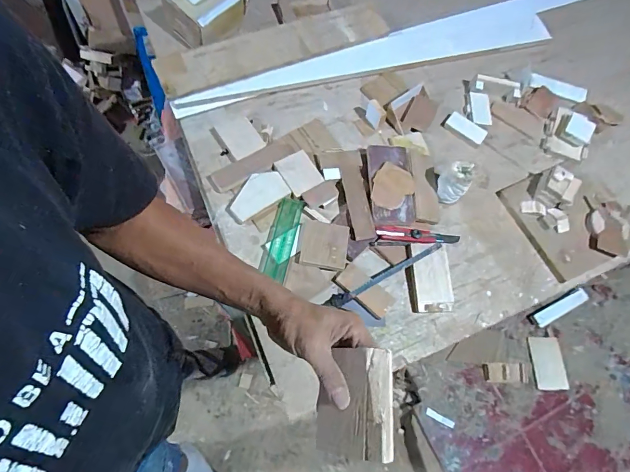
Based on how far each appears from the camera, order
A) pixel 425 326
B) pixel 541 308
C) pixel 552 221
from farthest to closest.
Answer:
pixel 541 308, pixel 552 221, pixel 425 326

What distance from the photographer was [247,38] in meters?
0.929

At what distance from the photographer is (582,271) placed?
818 mm

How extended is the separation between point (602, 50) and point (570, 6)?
0.550 ft

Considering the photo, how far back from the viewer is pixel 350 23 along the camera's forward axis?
95.1 cm

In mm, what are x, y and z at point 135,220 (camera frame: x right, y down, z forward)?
(-194, -16, 405)

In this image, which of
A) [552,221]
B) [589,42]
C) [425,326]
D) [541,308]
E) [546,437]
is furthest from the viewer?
[541,308]

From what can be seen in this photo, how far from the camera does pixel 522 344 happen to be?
1.341 meters

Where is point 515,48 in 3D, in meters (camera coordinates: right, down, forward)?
(0.559, -0.523, 1.047)

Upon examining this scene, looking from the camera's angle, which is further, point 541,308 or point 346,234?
point 541,308

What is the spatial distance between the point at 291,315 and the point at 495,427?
1.176 meters

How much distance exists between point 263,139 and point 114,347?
2.127ft

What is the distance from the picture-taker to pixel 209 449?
4.027ft

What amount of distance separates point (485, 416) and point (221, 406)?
88.5 cm

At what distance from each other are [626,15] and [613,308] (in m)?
1.007

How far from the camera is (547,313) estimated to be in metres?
1.377

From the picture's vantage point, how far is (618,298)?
1.434m

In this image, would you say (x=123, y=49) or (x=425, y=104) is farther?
(x=123, y=49)

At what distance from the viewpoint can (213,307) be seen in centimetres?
144.1

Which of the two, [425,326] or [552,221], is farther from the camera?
[552,221]

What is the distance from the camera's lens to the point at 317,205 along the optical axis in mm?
817

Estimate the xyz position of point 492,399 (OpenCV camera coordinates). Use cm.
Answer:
(59.2, 54.9, 125.6)

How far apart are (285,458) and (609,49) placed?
5.367 feet
